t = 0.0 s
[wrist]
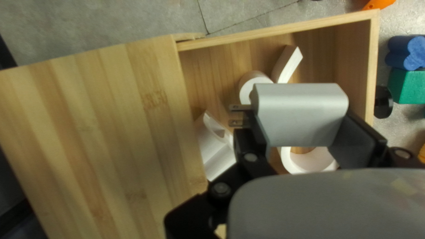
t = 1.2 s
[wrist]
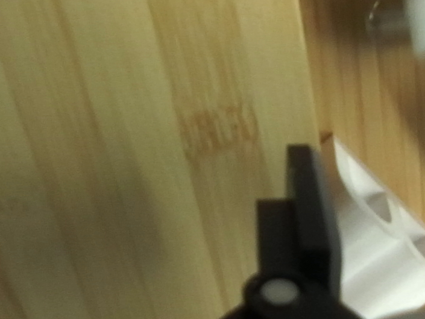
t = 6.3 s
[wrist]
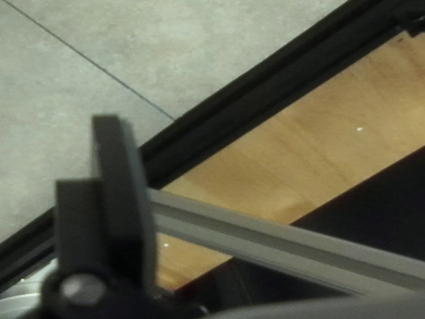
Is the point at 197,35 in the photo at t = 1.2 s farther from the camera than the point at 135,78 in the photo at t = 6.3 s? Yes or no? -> no
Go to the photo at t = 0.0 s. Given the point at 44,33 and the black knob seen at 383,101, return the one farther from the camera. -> the point at 44,33
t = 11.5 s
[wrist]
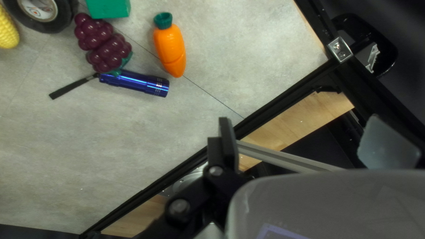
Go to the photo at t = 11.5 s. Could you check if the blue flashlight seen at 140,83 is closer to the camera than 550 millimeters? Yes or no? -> yes
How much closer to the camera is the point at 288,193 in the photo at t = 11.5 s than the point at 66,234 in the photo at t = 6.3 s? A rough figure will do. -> 47 millimeters
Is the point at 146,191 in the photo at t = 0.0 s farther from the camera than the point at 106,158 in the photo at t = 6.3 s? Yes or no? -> yes
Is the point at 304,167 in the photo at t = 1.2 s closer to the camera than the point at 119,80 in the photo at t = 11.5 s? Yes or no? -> yes
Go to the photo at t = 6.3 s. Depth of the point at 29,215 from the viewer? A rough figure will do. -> 458 millimeters
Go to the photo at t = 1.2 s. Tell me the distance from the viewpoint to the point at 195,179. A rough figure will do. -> 188 millimeters
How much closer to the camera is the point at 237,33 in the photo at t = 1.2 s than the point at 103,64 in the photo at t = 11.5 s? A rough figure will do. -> 91 millimeters
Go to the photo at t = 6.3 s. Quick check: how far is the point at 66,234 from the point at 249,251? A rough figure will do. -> 256 millimeters
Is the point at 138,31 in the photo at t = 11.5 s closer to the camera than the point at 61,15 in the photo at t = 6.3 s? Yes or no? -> yes
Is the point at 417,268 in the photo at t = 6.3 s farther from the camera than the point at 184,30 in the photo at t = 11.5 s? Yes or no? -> yes
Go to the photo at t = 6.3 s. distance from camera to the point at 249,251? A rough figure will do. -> 373 millimeters
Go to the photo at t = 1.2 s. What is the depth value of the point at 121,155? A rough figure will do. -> 189 millimeters
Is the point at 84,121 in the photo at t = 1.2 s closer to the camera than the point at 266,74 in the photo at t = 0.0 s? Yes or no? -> yes
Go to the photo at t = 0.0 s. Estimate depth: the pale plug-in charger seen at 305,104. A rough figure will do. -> 134 millimeters
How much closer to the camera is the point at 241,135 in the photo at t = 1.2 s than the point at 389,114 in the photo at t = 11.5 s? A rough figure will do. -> 96 millimeters
